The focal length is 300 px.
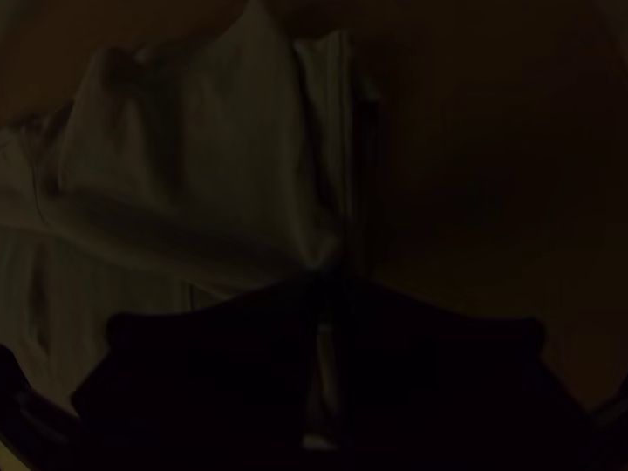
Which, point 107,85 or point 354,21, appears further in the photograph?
point 354,21

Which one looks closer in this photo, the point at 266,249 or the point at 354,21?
the point at 266,249

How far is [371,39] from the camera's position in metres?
0.140

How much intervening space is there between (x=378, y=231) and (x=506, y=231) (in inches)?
2.71

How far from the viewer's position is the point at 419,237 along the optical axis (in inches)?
5.21

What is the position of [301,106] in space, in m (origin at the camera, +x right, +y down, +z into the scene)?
(-0.005, -0.051, 0.111)

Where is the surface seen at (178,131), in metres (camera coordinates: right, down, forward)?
(-0.062, -0.045, 0.120)

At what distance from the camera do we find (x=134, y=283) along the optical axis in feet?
0.389

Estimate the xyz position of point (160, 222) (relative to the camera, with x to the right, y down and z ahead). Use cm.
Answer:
(-6.6, -0.4, 11.6)

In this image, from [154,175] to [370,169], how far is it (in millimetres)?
97

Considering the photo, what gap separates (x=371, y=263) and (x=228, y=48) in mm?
122

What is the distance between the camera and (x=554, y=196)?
0.130 m

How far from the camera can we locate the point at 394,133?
0.446ft

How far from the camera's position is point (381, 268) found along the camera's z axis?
0.132m

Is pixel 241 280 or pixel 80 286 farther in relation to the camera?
pixel 80 286

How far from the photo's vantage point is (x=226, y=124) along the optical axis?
4.62 inches

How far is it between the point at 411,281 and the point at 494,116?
4.01 inches

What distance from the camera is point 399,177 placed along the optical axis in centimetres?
13.5

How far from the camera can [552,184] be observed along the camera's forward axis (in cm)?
13.1

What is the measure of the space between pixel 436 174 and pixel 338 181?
0.184 ft

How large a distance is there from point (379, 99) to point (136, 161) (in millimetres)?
119
